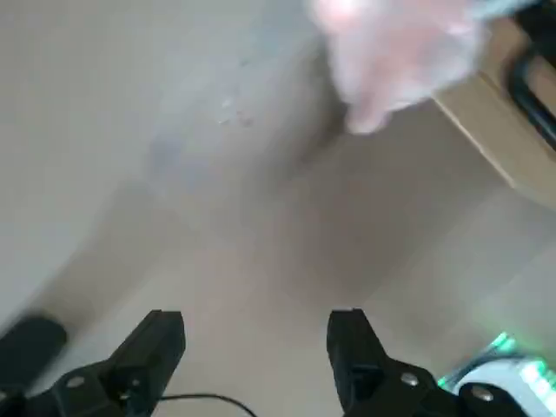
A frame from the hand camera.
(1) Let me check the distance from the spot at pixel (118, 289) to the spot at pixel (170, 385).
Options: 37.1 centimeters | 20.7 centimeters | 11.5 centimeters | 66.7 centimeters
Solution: 20.7 centimeters
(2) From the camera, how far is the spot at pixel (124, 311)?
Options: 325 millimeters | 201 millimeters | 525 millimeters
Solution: 525 millimeters
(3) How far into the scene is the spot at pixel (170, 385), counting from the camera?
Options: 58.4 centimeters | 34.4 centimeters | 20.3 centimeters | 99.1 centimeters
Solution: 58.4 centimeters
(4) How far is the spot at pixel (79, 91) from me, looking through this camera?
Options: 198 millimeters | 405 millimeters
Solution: 405 millimeters
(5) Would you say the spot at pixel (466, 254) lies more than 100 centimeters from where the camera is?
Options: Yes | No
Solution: No
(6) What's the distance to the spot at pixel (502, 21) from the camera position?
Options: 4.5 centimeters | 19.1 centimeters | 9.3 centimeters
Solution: 19.1 centimeters
